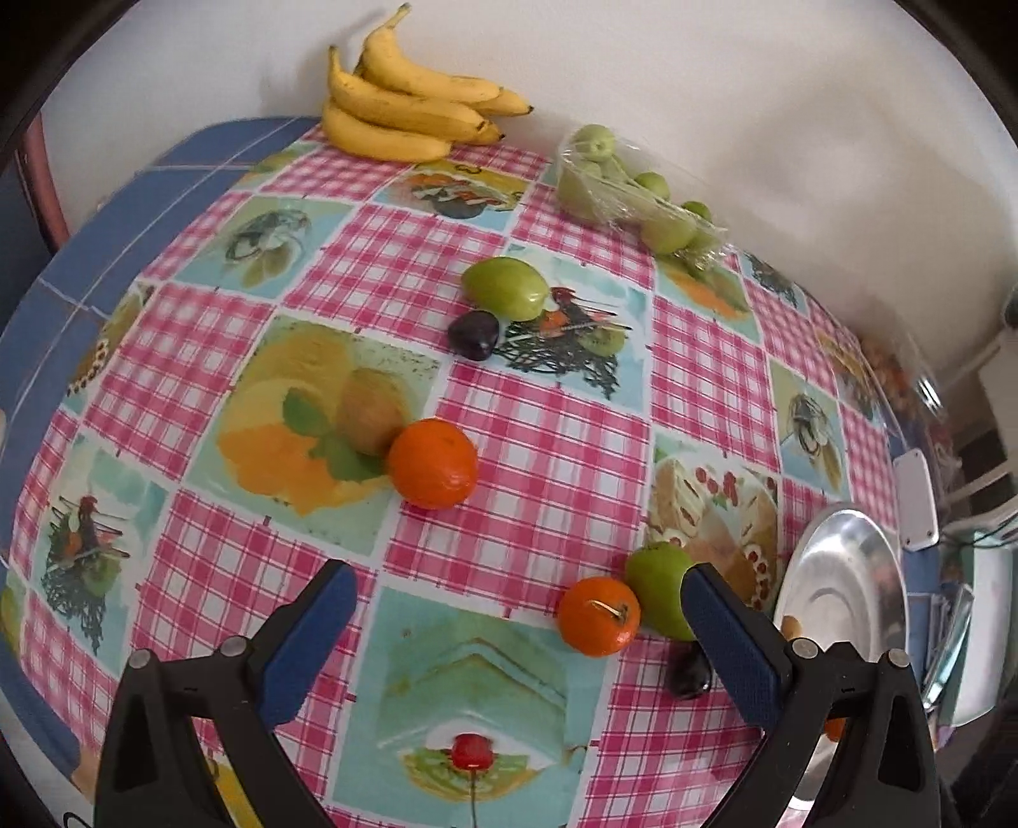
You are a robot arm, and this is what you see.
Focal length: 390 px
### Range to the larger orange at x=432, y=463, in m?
0.160 m.

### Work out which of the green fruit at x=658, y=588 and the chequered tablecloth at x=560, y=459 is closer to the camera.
The green fruit.

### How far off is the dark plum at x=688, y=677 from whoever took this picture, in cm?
15.7 cm.

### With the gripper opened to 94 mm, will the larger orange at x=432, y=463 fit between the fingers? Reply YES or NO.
YES.

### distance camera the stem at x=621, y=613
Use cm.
15.3 cm.

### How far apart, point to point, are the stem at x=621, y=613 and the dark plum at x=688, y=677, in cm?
5.9 cm.

